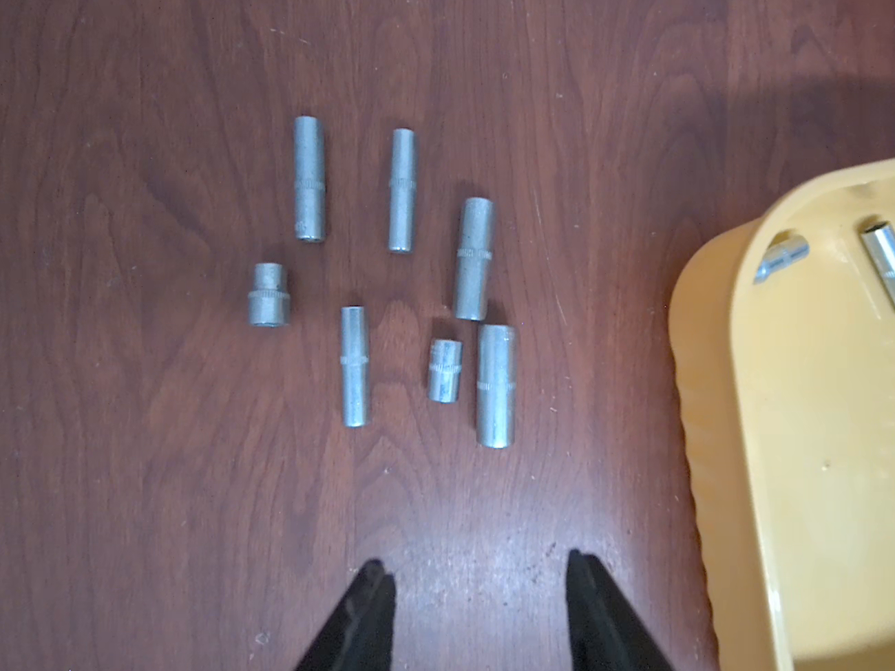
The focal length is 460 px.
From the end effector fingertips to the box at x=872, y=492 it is 9.3 inches.
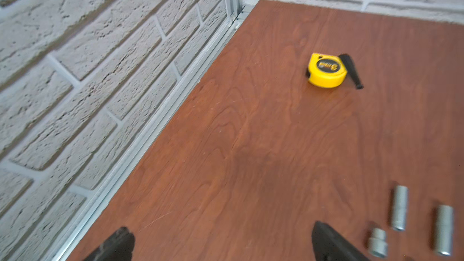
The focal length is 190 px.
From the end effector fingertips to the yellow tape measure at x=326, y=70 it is 11.5 inches.
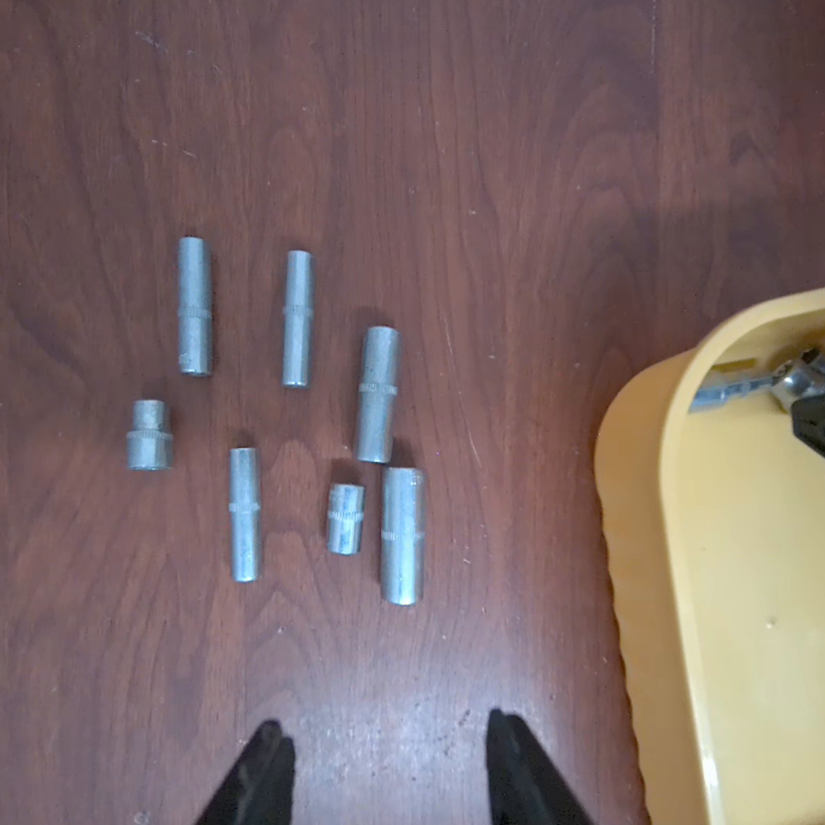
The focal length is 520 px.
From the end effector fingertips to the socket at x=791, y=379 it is 8.3 inches.
